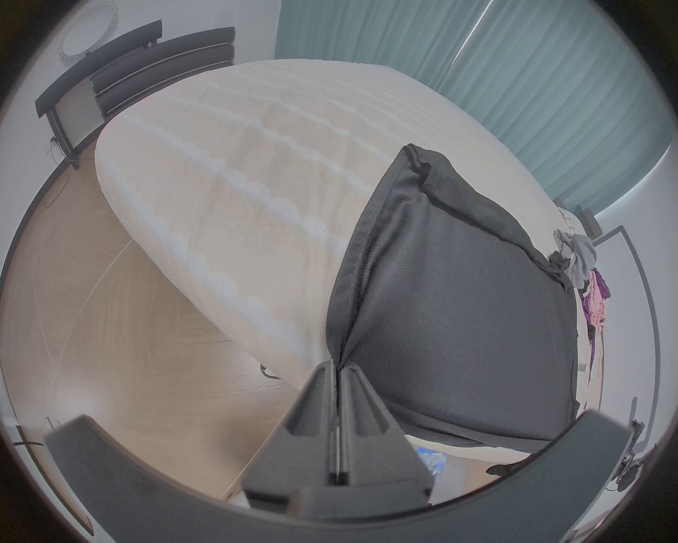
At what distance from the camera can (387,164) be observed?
20.0cm

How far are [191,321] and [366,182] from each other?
550 millimetres

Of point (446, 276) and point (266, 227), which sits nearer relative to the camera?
point (266, 227)

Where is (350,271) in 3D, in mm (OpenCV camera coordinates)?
(8, 0, 128)

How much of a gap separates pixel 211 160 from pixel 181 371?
53.3cm

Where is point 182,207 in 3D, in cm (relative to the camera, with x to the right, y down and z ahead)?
(-12.8, -5.2, 11.7)

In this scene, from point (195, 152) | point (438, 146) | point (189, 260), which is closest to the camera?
point (189, 260)

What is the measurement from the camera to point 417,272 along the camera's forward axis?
0.154 m

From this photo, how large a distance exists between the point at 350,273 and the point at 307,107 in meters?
0.264

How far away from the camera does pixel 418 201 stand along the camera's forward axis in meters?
0.181

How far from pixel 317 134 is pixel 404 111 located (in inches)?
11.29

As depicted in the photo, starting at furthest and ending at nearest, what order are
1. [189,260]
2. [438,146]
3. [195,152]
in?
[438,146] > [195,152] > [189,260]

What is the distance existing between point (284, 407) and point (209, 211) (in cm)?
49.8

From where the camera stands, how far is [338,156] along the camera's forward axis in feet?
0.596

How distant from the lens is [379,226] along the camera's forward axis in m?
0.154

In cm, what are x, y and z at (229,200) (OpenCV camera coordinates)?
(-8.8, -5.7, 12.9)

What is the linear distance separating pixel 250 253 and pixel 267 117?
0.196 meters

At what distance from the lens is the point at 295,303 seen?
0.384 feet

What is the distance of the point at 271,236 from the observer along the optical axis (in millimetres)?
127

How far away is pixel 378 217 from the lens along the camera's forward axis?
0.494ft

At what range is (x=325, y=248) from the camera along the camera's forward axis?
135 mm

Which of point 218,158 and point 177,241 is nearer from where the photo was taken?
point 177,241

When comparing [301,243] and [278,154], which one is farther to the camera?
[278,154]
